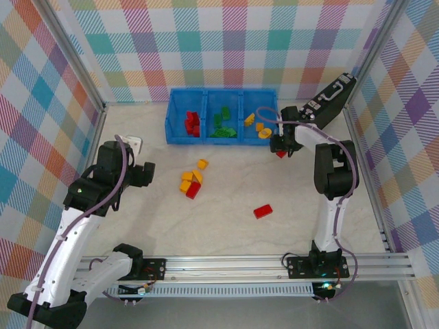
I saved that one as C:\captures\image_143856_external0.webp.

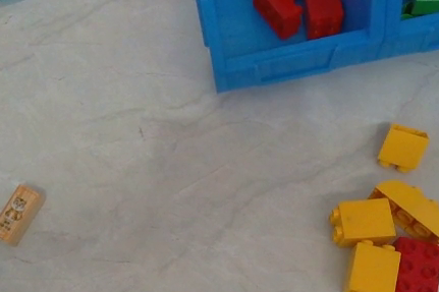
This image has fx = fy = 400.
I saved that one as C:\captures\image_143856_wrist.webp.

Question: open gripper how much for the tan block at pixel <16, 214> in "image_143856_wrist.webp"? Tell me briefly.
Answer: The tan block at pixel <16, 214> in "image_143856_wrist.webp": about 3.2 cm.

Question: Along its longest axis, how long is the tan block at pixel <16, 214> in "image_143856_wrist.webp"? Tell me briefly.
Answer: 6.2 cm or so.

